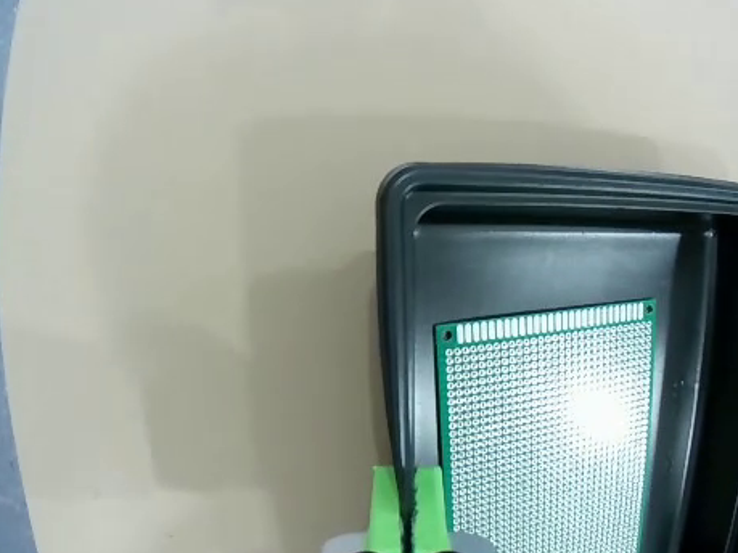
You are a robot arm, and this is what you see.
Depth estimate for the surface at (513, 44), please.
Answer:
Estimated at 6.8 inches.
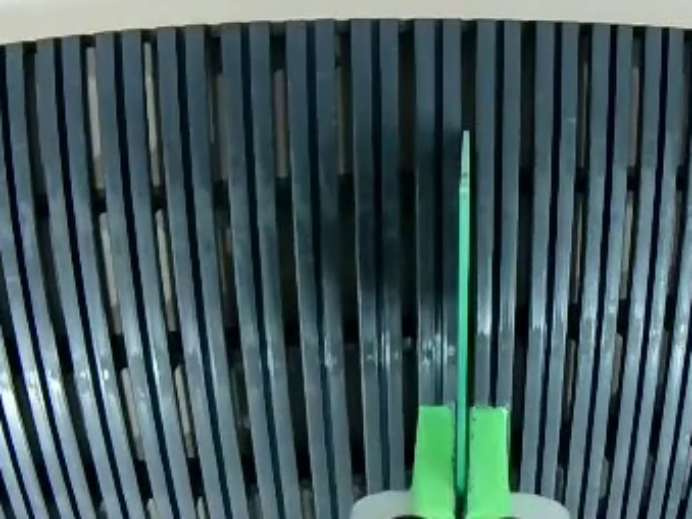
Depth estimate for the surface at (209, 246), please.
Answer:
Estimated at 7.3 inches.
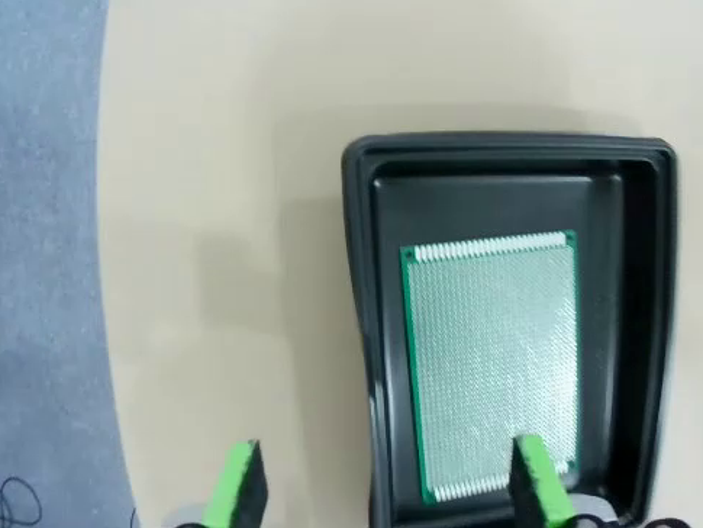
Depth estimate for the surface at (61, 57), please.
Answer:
Estimated at 38.5 inches.
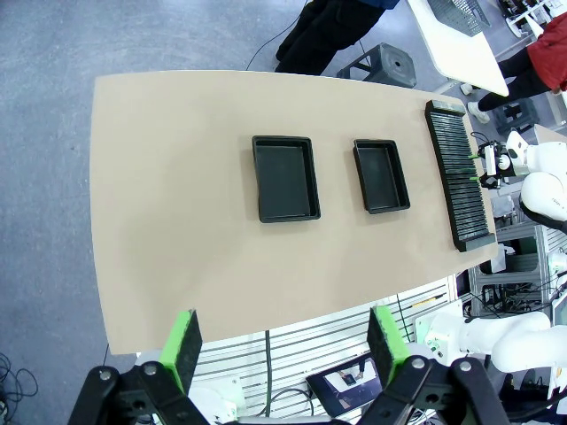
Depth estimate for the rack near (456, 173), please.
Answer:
Estimated at 35.5 inches.
